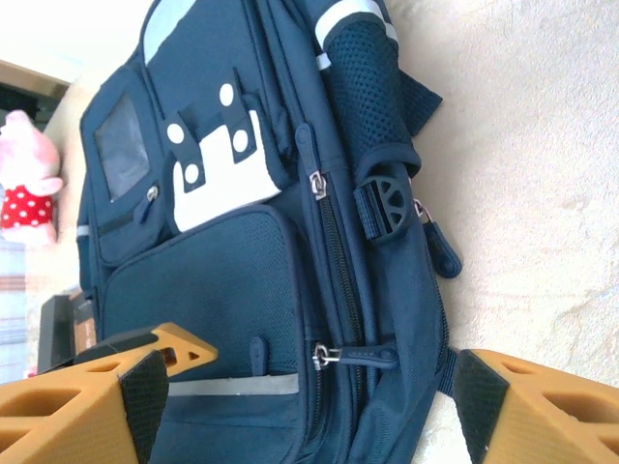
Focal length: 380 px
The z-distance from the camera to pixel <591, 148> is 16.2 cm.
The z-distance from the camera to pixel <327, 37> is 19.3 cm.
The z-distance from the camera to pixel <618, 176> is 15.5 cm.
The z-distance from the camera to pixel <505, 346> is 17.8 cm.
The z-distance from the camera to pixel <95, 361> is 8.3 cm.
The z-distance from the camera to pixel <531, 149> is 17.7 cm.
